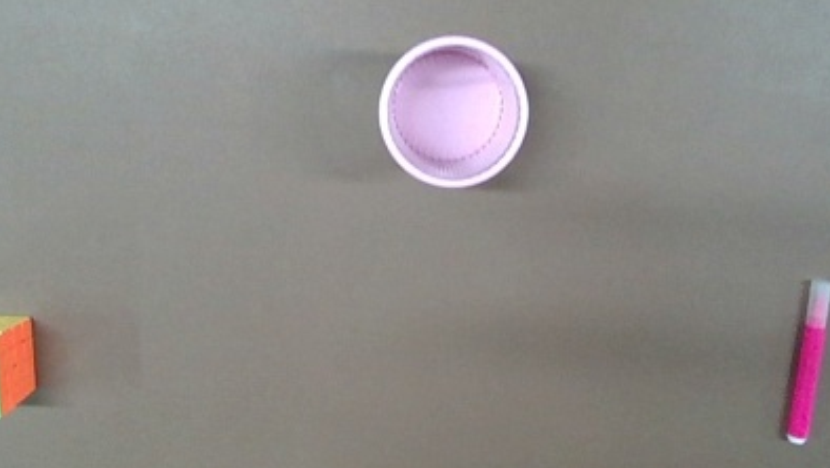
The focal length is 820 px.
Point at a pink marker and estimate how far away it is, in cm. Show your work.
Location: (822, 287)
Endpoints: (796, 443), (821, 281)
Apparent span = sqrt((821 - 796)**2 + (443 - 281)**2) = 164 px
Physical span ~ 13.0 cm
Depth = focal length * physical span / apparent span = 820 * 13.0 / 164 = 65.0 cm
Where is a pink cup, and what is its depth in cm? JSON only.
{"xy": [451, 98], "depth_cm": 57.2}
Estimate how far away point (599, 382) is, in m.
0.63
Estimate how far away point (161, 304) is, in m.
0.61
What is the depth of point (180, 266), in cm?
60.7
